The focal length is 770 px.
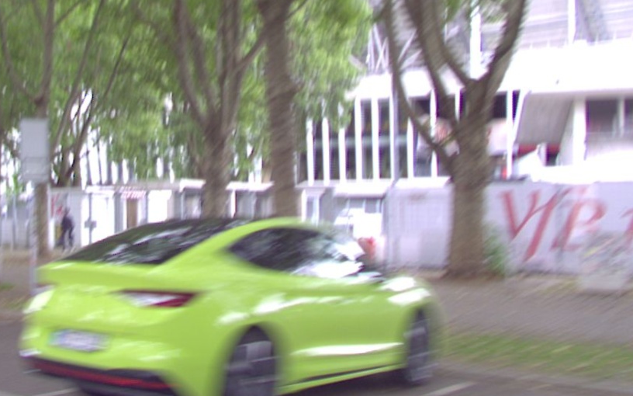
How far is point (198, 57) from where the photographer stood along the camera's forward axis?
21.8m

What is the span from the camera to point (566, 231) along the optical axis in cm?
2284

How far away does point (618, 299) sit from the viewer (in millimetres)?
15775

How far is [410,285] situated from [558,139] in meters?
61.0

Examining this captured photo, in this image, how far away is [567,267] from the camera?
2280 centimetres

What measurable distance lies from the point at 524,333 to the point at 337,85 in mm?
50705

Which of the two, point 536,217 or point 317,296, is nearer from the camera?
point 317,296

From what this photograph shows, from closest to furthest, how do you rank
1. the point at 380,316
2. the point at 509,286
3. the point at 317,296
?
the point at 317,296 < the point at 380,316 < the point at 509,286

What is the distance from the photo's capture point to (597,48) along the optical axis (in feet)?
236

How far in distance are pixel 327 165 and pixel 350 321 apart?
6931 cm

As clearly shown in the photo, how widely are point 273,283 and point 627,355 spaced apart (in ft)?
19.8

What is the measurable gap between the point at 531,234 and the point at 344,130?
131ft

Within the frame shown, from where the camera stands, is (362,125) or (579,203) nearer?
(579,203)

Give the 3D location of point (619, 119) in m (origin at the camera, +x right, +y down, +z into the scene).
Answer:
(25.26, -6.49, 73.75)

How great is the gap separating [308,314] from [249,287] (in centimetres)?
73

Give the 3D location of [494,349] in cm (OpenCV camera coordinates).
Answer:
(218, 187, 1053)

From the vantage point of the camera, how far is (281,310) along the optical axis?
5.96 metres

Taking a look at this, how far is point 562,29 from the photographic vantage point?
258 feet

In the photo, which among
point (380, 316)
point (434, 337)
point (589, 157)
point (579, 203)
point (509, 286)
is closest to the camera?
point (380, 316)

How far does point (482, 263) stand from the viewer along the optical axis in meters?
18.0

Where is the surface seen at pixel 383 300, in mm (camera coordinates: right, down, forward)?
(574, 904, 7328)

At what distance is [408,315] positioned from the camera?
25.3ft

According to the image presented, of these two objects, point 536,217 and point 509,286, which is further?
point 536,217
